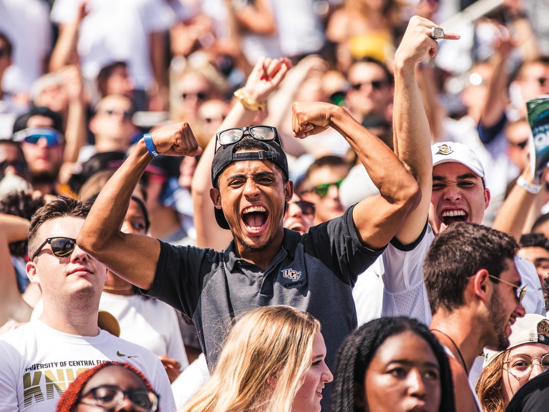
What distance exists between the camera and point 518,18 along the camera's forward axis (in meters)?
18.9

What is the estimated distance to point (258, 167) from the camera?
24.1ft

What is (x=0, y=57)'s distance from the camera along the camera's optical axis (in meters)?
16.4

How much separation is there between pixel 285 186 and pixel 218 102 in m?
7.40

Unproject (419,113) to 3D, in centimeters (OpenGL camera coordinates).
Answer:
(61, 39, -733)

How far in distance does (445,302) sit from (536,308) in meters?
2.57

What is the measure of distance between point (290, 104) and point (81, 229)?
821cm

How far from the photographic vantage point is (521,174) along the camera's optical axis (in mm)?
10511

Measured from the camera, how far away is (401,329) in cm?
544

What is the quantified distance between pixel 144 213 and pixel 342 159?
286 centimetres

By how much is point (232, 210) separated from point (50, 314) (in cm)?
115

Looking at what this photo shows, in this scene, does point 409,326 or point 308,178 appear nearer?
point 409,326

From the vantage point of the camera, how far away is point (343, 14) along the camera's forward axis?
20092mm

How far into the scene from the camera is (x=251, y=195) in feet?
23.8

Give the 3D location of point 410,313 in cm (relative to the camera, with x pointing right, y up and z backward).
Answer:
(60, -47, -769)

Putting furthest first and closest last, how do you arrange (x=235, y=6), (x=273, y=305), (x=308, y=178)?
(x=235, y=6) > (x=308, y=178) > (x=273, y=305)

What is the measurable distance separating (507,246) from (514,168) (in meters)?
8.80

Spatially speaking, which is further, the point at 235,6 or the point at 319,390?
the point at 235,6

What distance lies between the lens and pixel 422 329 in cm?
553

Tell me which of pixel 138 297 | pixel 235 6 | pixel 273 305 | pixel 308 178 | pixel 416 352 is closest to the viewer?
pixel 416 352

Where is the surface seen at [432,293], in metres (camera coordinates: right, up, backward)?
(0.59, -0.33, -6.53)

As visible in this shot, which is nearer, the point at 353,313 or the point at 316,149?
the point at 353,313

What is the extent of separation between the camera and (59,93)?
17365 mm
